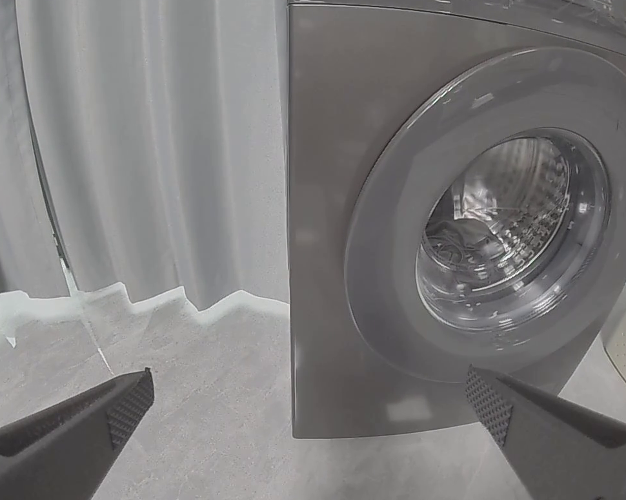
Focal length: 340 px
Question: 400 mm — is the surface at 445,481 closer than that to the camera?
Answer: no

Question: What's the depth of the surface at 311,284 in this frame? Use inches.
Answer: 16.4 in

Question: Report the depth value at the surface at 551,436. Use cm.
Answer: 6.2 cm

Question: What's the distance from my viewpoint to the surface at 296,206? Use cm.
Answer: 36.1 cm

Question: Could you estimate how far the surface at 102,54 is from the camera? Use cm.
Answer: 63.5 cm

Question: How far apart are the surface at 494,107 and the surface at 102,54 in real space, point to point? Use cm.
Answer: 83.6 cm

